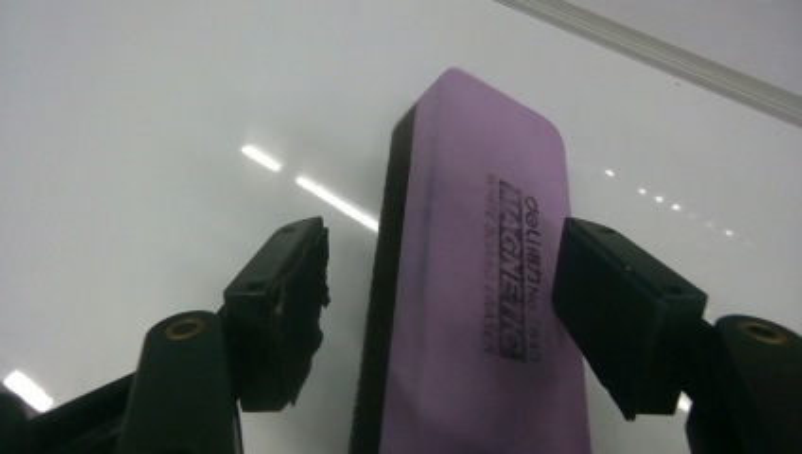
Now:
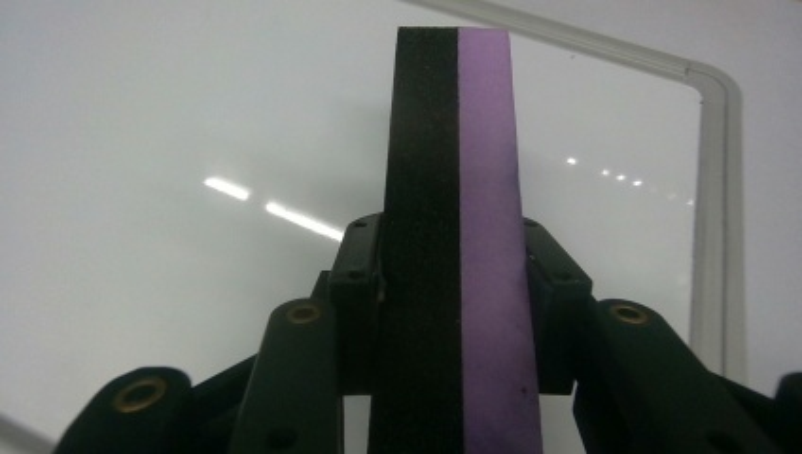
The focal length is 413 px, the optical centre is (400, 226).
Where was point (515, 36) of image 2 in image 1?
[611, 54]
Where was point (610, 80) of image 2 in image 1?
[717, 116]
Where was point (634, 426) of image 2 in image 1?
on the gripper
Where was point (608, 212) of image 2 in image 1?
[703, 270]
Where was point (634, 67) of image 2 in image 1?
[747, 104]
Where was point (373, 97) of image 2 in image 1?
hidden
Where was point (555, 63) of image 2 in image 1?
[656, 89]
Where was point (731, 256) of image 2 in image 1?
out of view
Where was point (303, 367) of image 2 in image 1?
on the gripper
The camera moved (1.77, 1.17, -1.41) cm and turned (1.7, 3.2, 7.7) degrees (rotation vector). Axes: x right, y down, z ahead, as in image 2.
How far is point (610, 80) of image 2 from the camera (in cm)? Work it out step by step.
Same point in image 1: (717, 116)
Lens distortion: small
Corrected for the turn = (717, 116) rotated by (-1.7, -3.2, -7.7) degrees = (664, 95)
Shift in x = 664 - 610 = 54 px
Pixels from centre = 664 - 400 = 264 px
Depth = (focal length * move right - pixels from centre * move ahead) / shift = (413 * 1.77 - 264 * (-1.41)) / 54 = (731.01 - (-372.24)) / 54 = 1103.25 / 54 = 20.4 cm
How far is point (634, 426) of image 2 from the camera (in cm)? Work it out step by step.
Same point in image 1: it moves with the camera, so can't triangulate
Depth ≈ 5.1 cm
